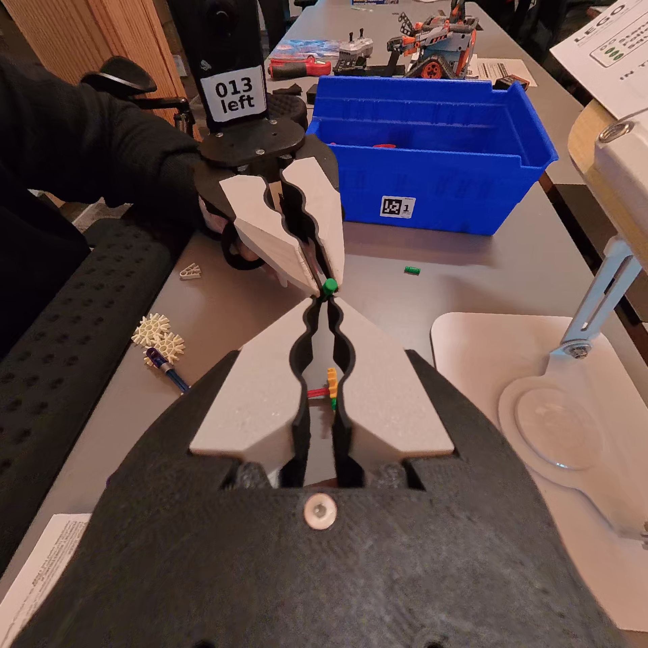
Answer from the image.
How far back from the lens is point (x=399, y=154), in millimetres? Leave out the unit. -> 283
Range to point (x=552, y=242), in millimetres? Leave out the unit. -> 346
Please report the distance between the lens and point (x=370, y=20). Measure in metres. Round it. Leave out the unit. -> 1.08
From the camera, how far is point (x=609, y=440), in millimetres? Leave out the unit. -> 214
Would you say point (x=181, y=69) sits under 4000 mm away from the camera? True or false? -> true
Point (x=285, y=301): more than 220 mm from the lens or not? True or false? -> true
